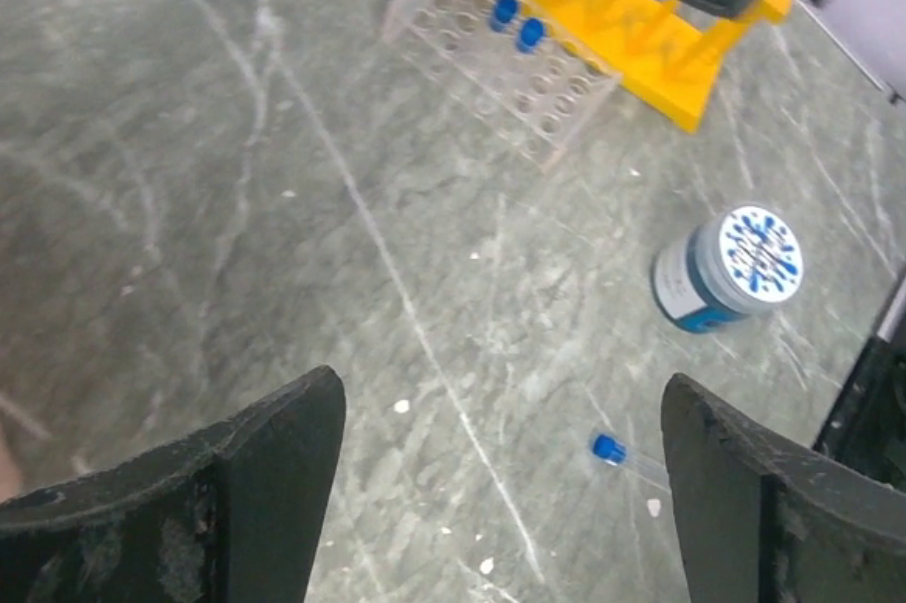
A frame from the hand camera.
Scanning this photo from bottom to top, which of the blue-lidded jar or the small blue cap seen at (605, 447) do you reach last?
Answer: the blue-lidded jar
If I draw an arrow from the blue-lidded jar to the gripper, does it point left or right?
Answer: left
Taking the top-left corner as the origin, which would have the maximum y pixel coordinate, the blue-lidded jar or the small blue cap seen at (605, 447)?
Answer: the small blue cap
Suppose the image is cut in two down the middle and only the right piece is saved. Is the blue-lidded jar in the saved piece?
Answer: yes
